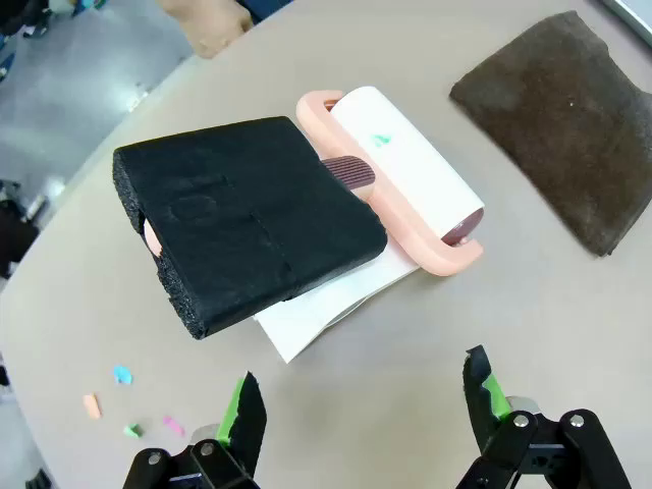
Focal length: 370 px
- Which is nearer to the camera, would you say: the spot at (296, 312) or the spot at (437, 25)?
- The spot at (296, 312).
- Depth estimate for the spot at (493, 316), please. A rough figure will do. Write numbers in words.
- Two hundred twenty-four millimetres.
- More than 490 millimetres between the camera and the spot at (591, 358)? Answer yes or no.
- No.
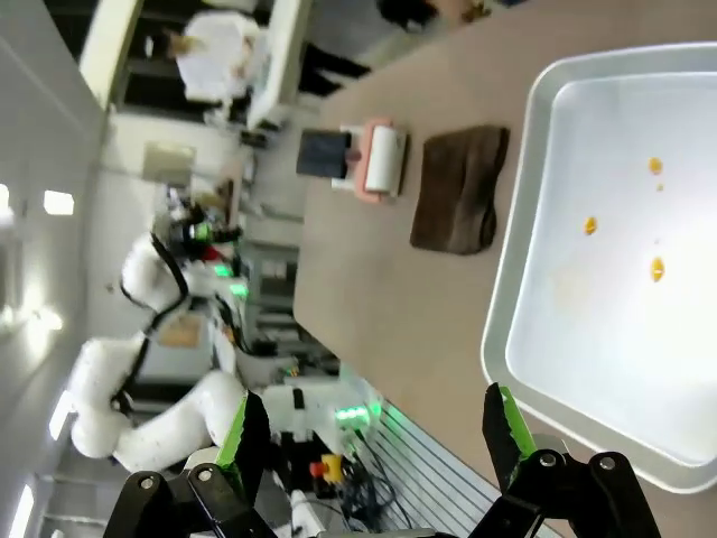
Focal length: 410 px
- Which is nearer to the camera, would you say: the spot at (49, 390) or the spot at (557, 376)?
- The spot at (557, 376).
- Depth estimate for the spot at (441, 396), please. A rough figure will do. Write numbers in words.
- Five hundred twenty-nine millimetres.
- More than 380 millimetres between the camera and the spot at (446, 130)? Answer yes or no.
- Yes.
